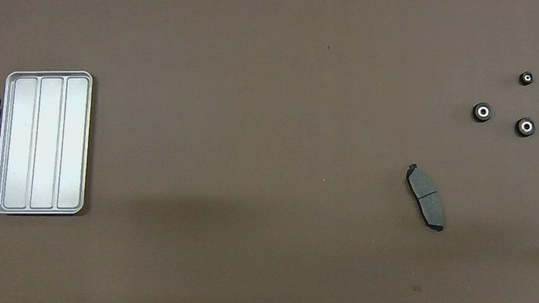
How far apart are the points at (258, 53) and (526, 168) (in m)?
0.501
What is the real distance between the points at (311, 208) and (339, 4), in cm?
36.6
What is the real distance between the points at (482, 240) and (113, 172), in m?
0.627
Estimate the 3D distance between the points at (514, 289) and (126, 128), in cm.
70.5
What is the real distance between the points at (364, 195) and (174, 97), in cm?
36.9
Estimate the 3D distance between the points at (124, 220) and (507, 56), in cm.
71.2
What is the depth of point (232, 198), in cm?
86.2
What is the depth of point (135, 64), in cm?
89.3
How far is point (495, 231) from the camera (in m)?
0.863
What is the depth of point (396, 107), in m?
0.892
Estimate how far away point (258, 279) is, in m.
0.850
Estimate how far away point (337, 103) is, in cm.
89.0
